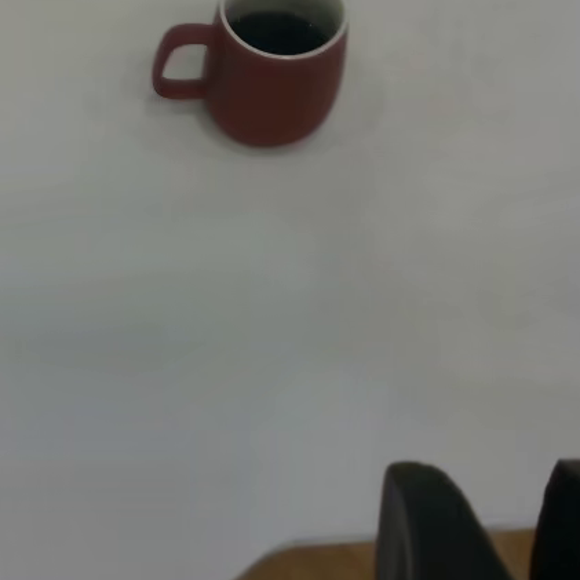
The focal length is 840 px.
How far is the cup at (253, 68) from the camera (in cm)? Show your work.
Physical size ≈ 12.4 cm
Endpoints: (153, 68), (343, 68)
Size in the image = 343 − 153 = 190 px
Distance = focal length × physical size ÷ size in the image = 840 × 12.4 ÷ 190 = 54.8 cm
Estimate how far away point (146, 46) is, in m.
0.60
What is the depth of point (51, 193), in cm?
54.8
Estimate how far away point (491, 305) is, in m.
0.52
